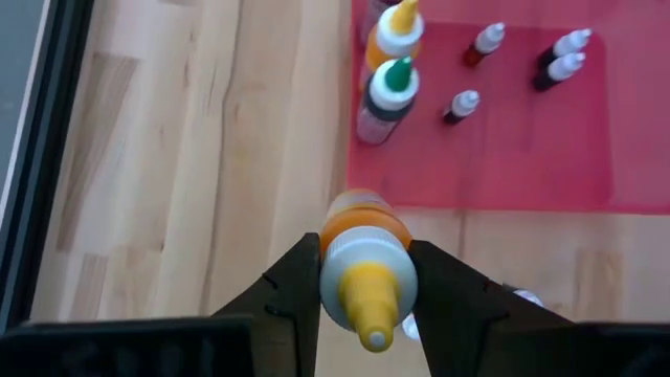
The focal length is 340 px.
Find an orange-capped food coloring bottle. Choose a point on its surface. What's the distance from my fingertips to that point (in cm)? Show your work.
Where the fingertips would meet: at (369, 250), depth ≈ 11.0 cm
Orange-capped food coloring bottle: at (396, 32), depth ≈ 20.1 cm
Ahead = object depth − fingertip depth = 20.1 − 11.0 = 9.1 cm
Right of the fingertips ≈ 2.5 cm
Down from the fingertips ≈ -11.3 cm
Total distance = √(ahead² + right² + down²) = √(9.1² + 2.5² + (-11.3)²) = 14.7 cm
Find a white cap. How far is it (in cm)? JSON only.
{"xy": [489, 38], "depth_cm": 26.9}
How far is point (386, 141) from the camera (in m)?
0.296
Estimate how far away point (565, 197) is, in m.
0.297
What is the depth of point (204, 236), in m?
0.283
